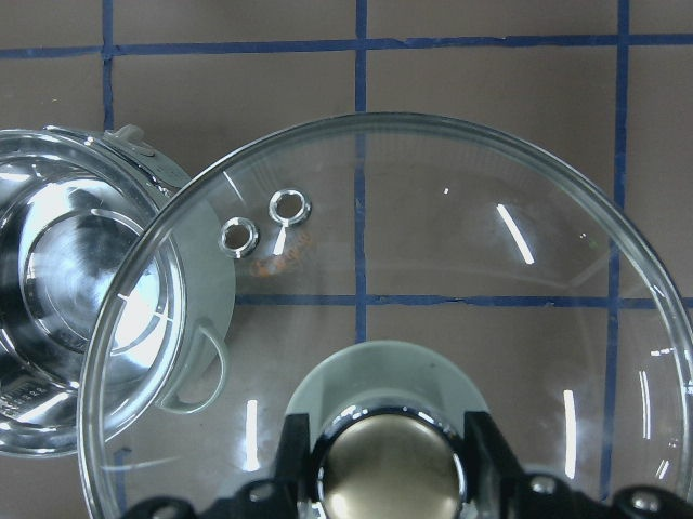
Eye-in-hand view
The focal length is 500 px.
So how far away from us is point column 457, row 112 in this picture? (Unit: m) I'd estimate 0.461 m.
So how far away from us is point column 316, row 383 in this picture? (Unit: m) I'd estimate 0.163 m.
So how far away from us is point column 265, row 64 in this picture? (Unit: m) I'd estimate 0.468 m.
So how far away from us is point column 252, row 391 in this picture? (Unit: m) I'd estimate 0.450 m.
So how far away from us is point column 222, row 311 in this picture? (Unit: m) I'd estimate 0.425 m.
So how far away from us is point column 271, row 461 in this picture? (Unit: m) I'd estimate 0.434 m.
